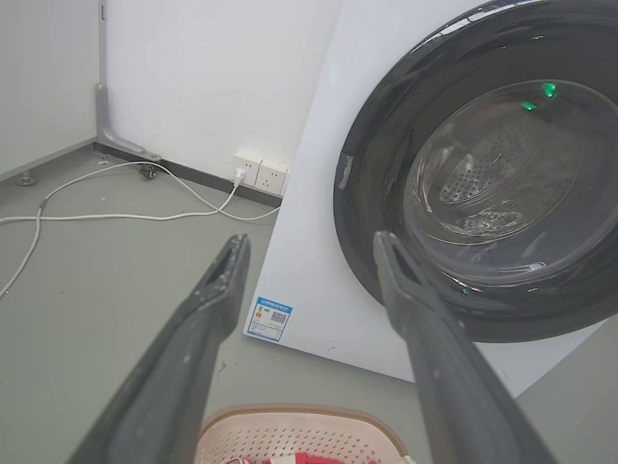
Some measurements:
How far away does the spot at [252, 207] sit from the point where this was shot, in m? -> It's about 1.171m away.
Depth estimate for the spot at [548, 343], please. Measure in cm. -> That's 58.2cm.
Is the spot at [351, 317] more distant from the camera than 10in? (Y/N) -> Y
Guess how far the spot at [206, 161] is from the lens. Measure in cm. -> Its depth is about 115.8cm.
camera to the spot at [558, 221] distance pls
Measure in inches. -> Looks like 18.3in.
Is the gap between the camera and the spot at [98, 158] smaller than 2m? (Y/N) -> Y
